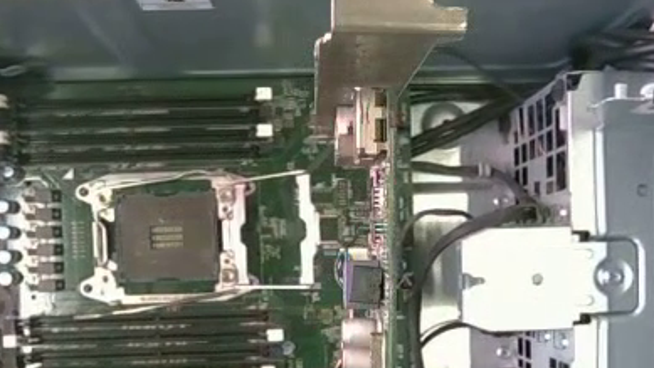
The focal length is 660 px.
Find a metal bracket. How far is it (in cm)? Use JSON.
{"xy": [533, 279], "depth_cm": 31.0}
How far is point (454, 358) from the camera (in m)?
0.406
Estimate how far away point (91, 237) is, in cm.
38.2
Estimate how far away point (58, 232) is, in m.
0.381
